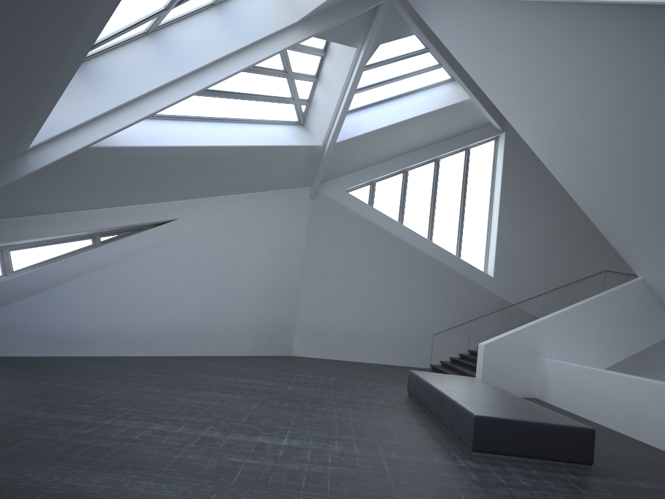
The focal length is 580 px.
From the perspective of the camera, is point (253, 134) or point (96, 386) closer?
point (96, 386)

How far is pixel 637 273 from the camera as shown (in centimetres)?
1722

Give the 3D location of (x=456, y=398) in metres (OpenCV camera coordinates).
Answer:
(1.83, 2.20, 8.48)

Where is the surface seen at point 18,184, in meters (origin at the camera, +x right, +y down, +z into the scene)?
(-6.22, -1.29, 11.41)

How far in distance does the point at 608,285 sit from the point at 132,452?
22.6m

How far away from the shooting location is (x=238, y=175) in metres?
16.7

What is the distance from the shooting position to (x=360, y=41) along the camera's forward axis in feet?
51.1

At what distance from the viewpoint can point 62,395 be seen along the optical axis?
827 cm

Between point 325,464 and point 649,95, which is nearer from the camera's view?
point 325,464

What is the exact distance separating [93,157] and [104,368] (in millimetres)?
4409

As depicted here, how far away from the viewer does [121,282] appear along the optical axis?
546 inches

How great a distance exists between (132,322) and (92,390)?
5.39 m

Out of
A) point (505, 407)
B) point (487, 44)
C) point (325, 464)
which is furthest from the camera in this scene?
point (487, 44)

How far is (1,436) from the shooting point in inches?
227

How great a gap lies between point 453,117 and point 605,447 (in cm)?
1454

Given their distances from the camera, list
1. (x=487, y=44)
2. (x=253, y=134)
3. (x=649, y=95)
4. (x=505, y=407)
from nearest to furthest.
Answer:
(x=505, y=407), (x=649, y=95), (x=487, y=44), (x=253, y=134)

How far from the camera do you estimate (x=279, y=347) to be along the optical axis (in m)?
19.4

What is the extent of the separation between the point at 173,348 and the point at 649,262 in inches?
509

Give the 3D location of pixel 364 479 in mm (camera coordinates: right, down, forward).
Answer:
(320, 2289, 5727)

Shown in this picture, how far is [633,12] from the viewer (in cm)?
752

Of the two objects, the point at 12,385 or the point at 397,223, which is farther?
the point at 397,223

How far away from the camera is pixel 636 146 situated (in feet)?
34.7

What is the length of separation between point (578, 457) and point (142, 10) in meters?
9.61
